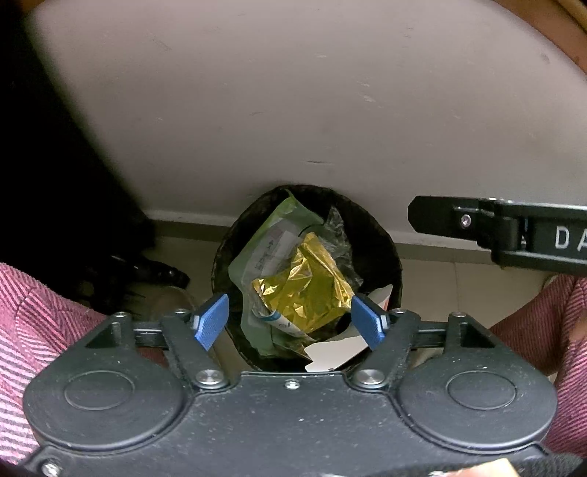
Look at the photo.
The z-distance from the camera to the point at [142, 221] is 50.1 centimeters.
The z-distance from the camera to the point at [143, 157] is 37.6 centimeters.
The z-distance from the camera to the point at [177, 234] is 56.8 centimeters.
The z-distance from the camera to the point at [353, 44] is 21.0 centimeters.
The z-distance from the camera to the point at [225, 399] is 5.3 centimeters.
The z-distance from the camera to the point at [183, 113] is 30.1 centimeters.
